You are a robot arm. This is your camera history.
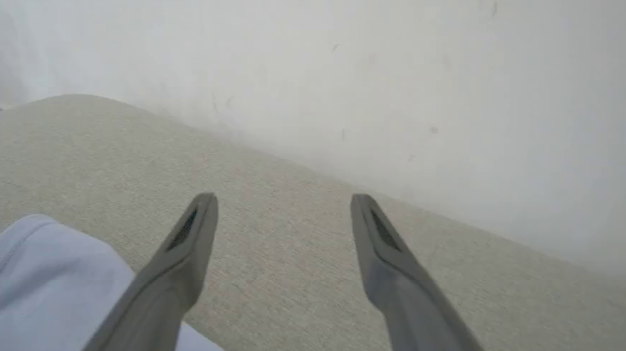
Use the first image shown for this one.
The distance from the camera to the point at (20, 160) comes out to 35.7 cm.
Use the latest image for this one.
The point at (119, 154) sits 39.3 cm from the camera.
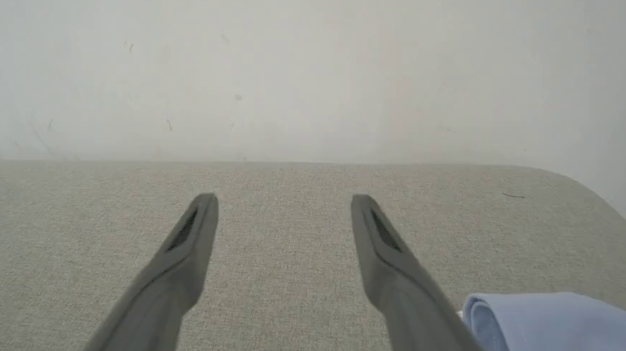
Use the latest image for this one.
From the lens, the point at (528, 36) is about 46.7 cm away.
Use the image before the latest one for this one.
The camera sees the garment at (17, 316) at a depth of 20.8 cm.
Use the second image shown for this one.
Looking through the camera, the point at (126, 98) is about 55.0 cm away.
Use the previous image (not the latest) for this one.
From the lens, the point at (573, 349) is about 26.3 cm away.
